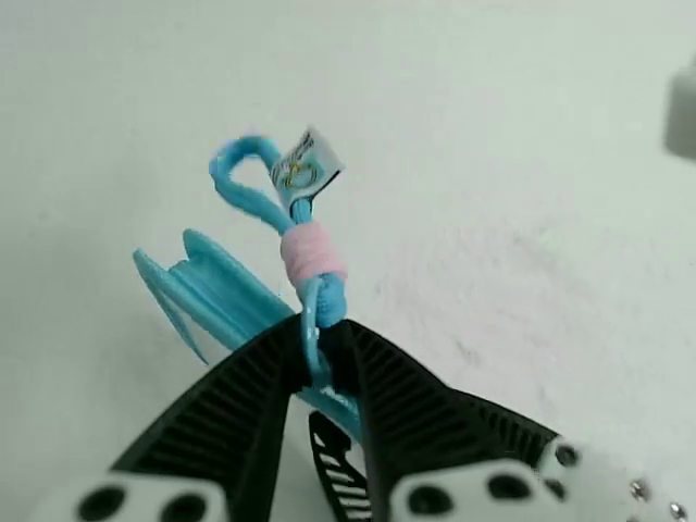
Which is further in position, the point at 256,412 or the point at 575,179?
the point at 575,179

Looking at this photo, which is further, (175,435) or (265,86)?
(265,86)

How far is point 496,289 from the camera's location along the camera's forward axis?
14.44 inches

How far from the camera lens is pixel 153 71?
41.4 cm

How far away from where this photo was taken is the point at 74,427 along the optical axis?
1.081ft

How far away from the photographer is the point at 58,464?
0.322 meters

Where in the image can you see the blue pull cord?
[317,315]

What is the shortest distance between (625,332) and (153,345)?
33.9 centimetres

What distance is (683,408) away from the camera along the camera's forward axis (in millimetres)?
344

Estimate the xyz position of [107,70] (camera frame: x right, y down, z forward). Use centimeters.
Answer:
(-20.1, -15.8, 41.2)

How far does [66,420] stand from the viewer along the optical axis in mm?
331

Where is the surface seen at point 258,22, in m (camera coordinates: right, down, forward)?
(-0.078, -0.207, 0.431)

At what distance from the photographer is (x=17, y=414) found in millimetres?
331

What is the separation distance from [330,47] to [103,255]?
25.2 centimetres

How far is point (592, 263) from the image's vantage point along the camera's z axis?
375mm

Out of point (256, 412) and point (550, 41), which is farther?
point (550, 41)

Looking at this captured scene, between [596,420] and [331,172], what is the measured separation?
292mm

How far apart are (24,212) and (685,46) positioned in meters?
0.574
